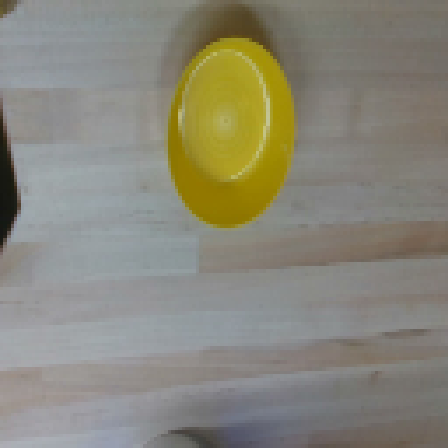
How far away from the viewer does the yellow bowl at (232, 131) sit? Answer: ~41.0 centimetres
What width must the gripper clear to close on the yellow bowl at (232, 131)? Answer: ~11.1 centimetres
